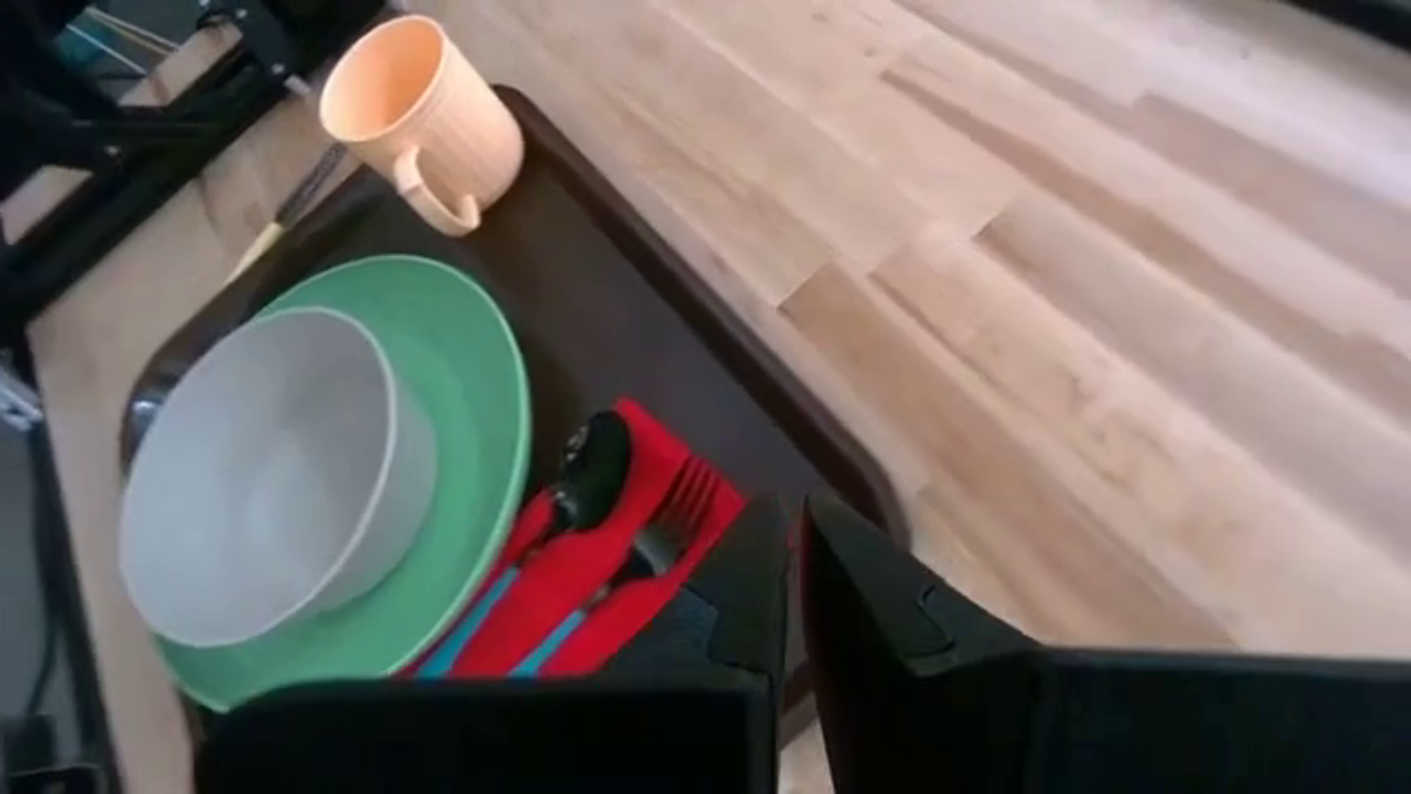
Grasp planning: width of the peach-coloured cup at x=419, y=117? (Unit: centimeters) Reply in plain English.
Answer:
The estimated width of the peach-coloured cup at x=419, y=117 is 8.0 centimeters.
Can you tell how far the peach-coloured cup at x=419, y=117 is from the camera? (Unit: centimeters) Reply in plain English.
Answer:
The camera is separated from the peach-coloured cup at x=419, y=117 by 37.9 centimeters.
